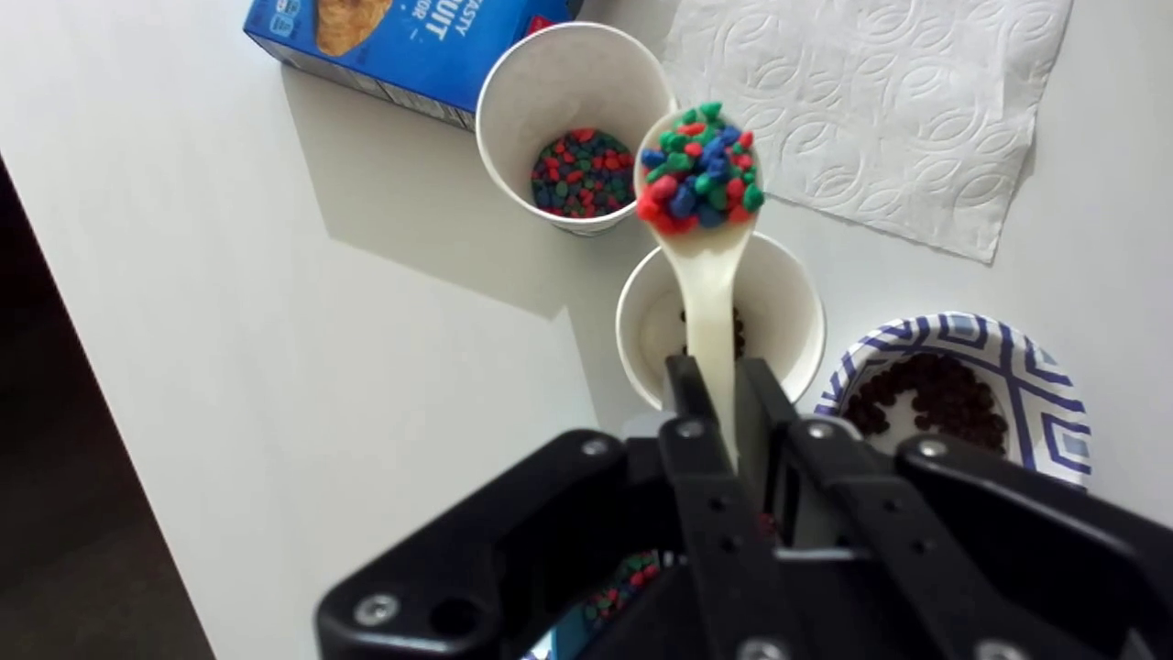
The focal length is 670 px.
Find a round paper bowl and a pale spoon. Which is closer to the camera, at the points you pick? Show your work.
Round paper bowl: pixel (1049, 412), depth: about 36.6 cm
Pale spoon: pixel (709, 284), depth: about 18.2 cm
Depths: 18.2 < 36.6
Closer: pale spoon
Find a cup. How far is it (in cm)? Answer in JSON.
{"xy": [526, 106], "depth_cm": 33.5}
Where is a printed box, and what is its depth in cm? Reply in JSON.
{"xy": [416, 45], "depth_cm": 36.4}
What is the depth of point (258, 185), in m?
0.41
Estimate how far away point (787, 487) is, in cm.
13.0
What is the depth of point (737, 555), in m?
0.09
